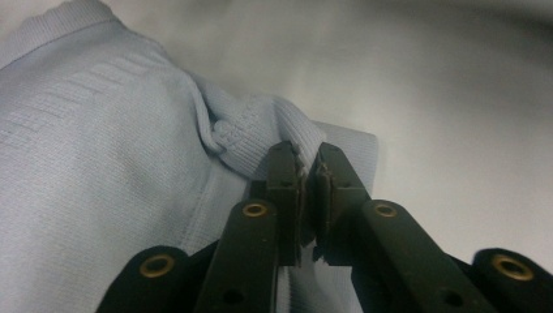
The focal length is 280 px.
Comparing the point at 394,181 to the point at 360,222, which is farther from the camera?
the point at 394,181

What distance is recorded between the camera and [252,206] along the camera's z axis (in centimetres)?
7.3

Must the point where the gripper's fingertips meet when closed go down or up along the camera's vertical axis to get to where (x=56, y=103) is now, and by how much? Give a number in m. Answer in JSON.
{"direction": "up", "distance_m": 0.027}

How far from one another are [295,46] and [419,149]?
92 millimetres

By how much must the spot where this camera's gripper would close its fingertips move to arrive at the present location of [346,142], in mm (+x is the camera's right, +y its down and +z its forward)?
(21, -14, 11)

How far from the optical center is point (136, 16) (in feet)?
0.60

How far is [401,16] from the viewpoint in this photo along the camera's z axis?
6.88 inches

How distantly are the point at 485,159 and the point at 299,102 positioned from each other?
10.0 centimetres

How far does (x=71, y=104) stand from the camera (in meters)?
0.10

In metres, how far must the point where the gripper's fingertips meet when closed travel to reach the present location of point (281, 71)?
0.08

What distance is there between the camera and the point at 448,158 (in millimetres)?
144

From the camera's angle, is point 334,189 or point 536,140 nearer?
point 334,189

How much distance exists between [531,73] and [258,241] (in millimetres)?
189

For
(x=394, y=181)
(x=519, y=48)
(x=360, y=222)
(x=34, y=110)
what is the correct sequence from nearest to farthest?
(x=360, y=222) < (x=34, y=110) < (x=394, y=181) < (x=519, y=48)

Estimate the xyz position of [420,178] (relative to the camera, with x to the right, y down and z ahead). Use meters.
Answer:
(0.072, 0.011, 0.141)

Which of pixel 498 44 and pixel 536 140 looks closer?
pixel 536 140

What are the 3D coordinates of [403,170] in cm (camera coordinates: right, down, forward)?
(6.4, 0.7, 14.2)

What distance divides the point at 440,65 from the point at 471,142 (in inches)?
1.91

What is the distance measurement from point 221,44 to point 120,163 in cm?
10.5

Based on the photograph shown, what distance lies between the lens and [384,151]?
0.478ft

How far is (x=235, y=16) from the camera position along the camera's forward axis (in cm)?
17.9

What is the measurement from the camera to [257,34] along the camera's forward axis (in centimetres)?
17.4

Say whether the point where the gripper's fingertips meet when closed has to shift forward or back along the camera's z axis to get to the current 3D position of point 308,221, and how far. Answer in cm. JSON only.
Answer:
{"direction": "back", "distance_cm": 2.2}

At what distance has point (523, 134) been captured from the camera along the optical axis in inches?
5.78

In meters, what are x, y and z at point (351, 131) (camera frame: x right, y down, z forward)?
(0.036, -0.012, 0.136)

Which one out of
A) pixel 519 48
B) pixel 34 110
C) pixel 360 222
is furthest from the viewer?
pixel 519 48

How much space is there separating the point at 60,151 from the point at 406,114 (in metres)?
0.16
